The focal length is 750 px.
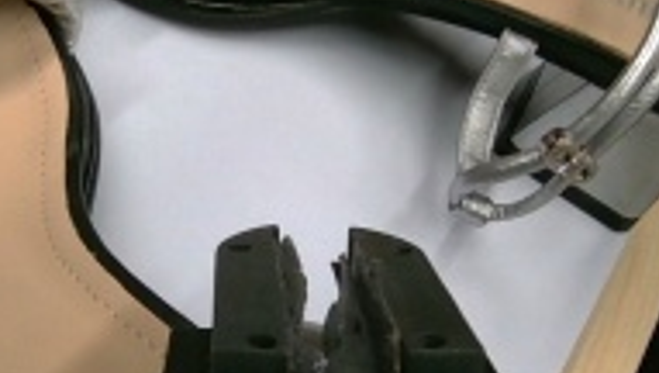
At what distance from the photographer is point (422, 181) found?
0.739 ft

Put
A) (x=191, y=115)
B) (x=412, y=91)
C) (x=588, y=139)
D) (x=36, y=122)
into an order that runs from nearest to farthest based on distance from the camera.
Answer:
(x=36, y=122), (x=588, y=139), (x=191, y=115), (x=412, y=91)

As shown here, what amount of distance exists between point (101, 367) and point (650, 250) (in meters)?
0.20

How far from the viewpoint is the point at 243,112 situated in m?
0.21

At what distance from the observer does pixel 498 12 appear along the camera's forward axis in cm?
21.5

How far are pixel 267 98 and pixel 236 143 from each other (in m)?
0.02

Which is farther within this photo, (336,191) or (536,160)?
(336,191)

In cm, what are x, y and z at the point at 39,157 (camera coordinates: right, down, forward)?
(-6.3, -0.6, 15.9)

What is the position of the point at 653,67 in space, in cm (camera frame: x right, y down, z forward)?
(7.4, -2.7, 18.5)

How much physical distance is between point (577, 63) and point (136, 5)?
126 millimetres

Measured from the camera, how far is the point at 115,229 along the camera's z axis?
0.18 meters

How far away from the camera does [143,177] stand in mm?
189

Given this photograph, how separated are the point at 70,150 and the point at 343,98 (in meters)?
0.10

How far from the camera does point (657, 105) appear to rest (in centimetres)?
21.0

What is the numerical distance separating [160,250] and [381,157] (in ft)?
0.25

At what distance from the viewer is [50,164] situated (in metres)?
0.16

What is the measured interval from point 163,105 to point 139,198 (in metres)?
0.03

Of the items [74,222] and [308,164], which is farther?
[308,164]

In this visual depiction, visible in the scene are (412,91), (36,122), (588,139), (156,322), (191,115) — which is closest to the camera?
(156,322)

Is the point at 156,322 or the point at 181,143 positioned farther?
the point at 181,143

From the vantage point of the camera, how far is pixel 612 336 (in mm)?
224

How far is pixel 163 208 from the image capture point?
0.609 feet

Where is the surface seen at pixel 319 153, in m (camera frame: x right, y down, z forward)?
(-0.004, -0.009, 0.217)
